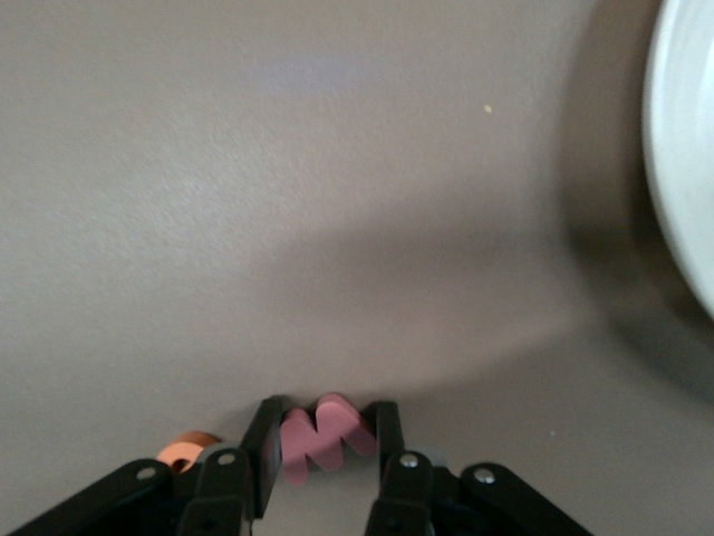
point (189, 54) depth (meters)	0.15
point (604, 77) depth (from camera) (meters)	0.14
point (247, 329) camera range (meters)	0.16
point (469, 238) camera depth (meters)	0.15
